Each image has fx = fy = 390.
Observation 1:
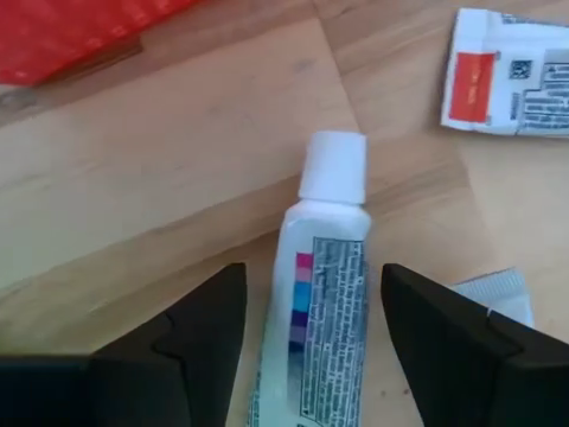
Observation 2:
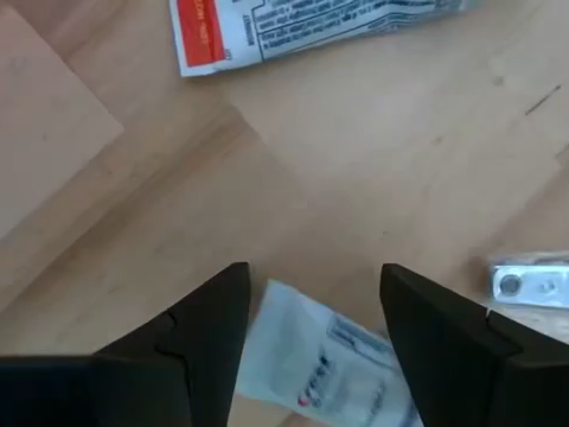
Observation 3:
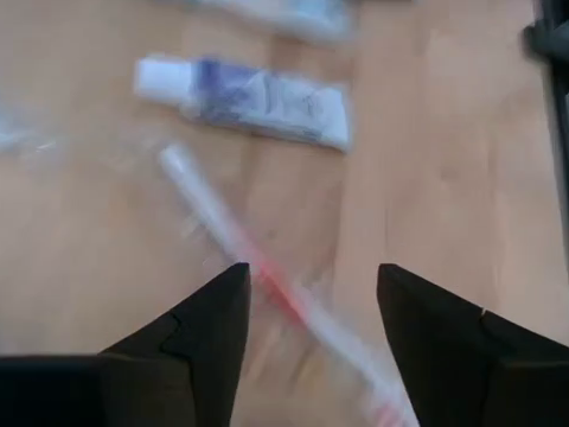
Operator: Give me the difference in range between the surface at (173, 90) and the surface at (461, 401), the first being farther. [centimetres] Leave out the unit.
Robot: 8.9
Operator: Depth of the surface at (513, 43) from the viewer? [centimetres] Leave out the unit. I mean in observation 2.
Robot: 10.5
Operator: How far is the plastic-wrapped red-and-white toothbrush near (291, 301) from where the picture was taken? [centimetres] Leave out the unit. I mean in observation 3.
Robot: 15.9
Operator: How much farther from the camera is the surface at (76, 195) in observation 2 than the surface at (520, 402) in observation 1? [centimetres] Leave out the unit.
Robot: 4.4
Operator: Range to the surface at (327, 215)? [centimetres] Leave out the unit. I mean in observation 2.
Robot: 10.5
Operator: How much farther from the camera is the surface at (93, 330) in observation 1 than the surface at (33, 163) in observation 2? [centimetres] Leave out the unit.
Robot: 2.1
